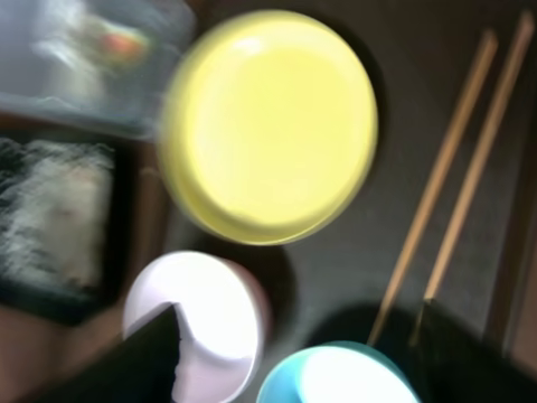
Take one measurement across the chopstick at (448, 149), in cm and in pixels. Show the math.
True size ≈ 23.2 cm
Edge pixels: (377, 338), (493, 32)
Size in the image = sqrt((493 - 377)^2 + (338 - 32)^2) = 327 px
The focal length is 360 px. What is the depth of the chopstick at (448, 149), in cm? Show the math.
Depth = focal length * true size / size in the image = 360 * 23.2 / 327 = 25.5 cm
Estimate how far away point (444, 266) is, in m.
0.254
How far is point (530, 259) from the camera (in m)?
0.240
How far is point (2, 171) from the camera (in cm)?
41.7
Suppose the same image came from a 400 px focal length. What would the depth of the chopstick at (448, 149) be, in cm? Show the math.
Depth = focal length * true size / size in the image = 400 * 23.2 / 327 = 28.4 cm
